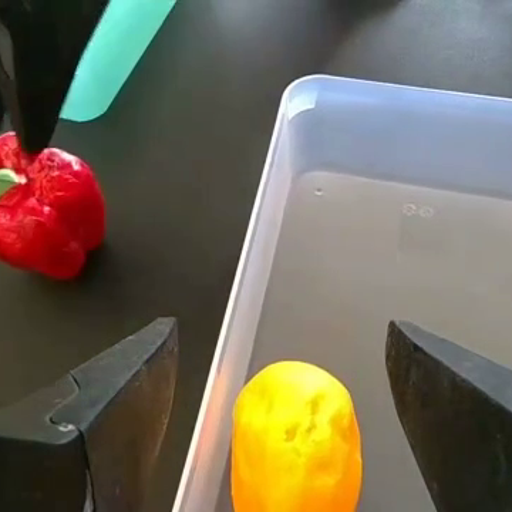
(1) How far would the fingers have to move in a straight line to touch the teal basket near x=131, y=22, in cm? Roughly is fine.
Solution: Looks like 30 centimeters.
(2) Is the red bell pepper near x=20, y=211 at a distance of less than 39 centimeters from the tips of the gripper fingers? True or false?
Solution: true
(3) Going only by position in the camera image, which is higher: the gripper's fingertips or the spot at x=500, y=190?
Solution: In the camera image, the spot at x=500, y=190 appears higher than the gripper's fingertips.
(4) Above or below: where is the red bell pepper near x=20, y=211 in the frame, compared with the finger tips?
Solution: In the frame, the red bell pepper near x=20, y=211 is above the finger tips.
